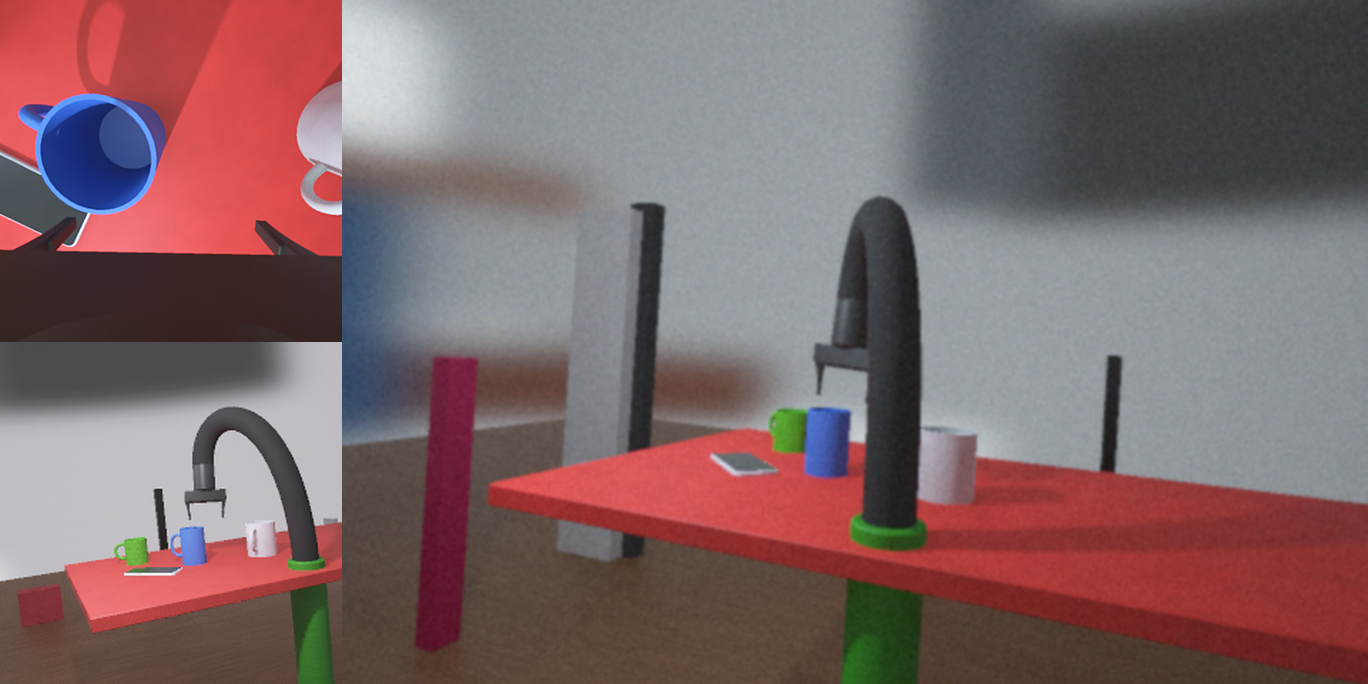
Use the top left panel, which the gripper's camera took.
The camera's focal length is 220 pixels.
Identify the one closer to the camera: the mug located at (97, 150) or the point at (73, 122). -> the point at (73, 122)
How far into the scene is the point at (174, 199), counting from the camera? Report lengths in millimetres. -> around 255 mm
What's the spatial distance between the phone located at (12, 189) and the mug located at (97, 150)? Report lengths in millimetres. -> around 118 mm
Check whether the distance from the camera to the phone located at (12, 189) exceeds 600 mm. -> no
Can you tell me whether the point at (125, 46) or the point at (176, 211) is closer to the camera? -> the point at (125, 46)
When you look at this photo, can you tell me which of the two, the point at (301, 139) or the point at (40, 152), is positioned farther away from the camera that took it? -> the point at (301, 139)
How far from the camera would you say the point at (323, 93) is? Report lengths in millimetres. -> around 211 mm
